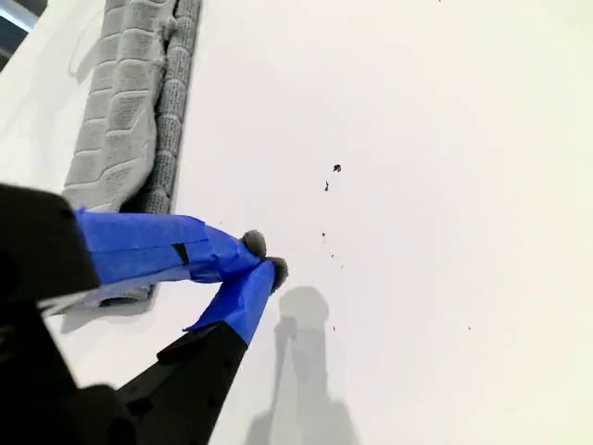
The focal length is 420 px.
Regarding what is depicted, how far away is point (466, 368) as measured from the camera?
0.121 metres

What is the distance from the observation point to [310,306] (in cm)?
15.7

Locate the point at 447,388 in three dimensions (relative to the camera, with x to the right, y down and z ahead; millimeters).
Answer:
(43, 49, 123)

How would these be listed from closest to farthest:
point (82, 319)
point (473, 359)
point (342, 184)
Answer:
point (473, 359) → point (342, 184) → point (82, 319)

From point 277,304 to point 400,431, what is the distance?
6.3 cm

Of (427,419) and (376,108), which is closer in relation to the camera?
(427,419)

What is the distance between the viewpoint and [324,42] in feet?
0.658

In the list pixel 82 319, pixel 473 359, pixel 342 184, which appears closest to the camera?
pixel 473 359

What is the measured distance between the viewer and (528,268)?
12.0cm

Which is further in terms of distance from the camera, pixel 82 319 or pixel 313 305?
pixel 82 319

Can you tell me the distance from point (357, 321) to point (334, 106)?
0.093m

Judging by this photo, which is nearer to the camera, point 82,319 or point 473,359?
point 473,359

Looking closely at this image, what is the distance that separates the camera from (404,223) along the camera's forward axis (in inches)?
5.78

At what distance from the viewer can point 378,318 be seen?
0.142m

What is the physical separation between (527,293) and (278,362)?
3.49 inches

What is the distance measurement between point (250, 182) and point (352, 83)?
0.210 feet

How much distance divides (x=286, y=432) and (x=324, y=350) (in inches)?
1.22

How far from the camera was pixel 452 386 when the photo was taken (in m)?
0.122

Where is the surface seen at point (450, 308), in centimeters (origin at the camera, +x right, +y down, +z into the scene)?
(4.7, 2.7, 13.0)

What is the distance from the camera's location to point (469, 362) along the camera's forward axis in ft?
0.399

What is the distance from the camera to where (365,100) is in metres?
0.174

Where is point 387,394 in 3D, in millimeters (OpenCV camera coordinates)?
(28, 54, 132)
